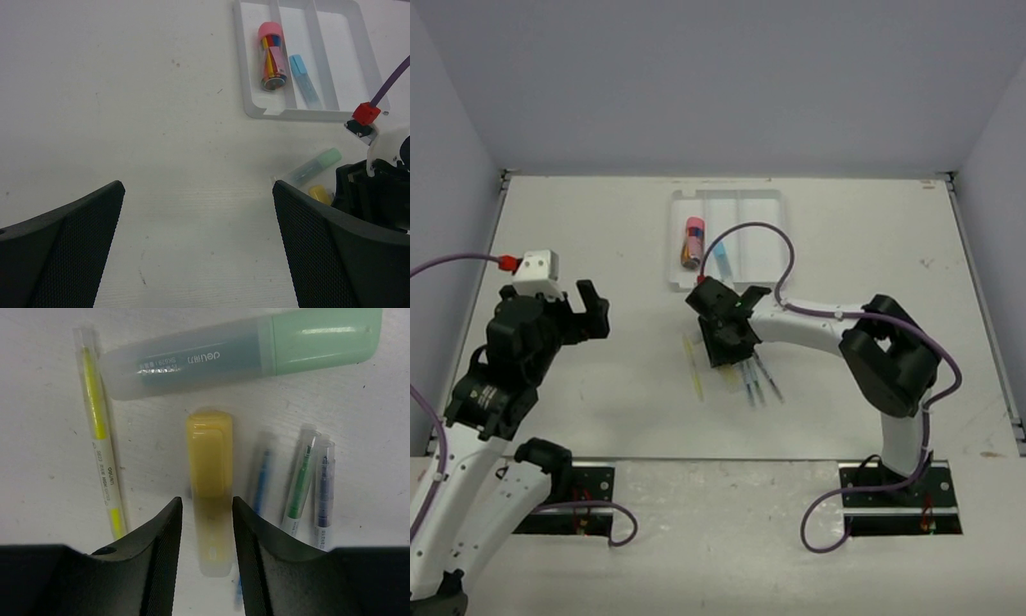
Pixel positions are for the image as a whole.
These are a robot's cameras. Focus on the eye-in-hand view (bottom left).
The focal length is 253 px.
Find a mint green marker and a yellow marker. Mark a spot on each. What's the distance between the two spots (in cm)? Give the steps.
Mint green marker: at (243, 349), depth ≈ 10.3 cm
Yellow marker: at (209, 487), depth ≈ 13.4 cm
Gap across the image ≈ 6.1 cm
Depth gap = 13.4 − 10.3 = 3.1 cm
Straight-line distance = √(gap across the image² + depth gap²) = √(6.1² + 3.1²) = 6.8 cm
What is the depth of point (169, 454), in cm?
14.5
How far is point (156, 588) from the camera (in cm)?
7.4
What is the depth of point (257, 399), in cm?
12.5
